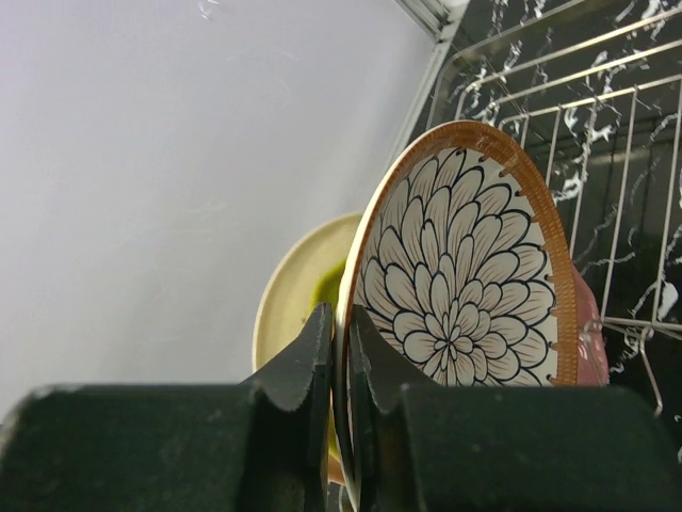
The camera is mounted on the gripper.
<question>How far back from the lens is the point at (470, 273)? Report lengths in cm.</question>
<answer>It's about 20.8 centimeters away.</answer>
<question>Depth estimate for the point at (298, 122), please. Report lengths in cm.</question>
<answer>Roughly 56.7 centimeters.</answer>
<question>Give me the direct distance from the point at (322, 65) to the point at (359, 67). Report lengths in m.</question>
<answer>Around 0.061 meters, point to point.</answer>
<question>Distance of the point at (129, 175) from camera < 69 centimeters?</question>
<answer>yes</answer>
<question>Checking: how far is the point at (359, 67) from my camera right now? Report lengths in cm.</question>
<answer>Estimated at 59.5 centimeters.</answer>
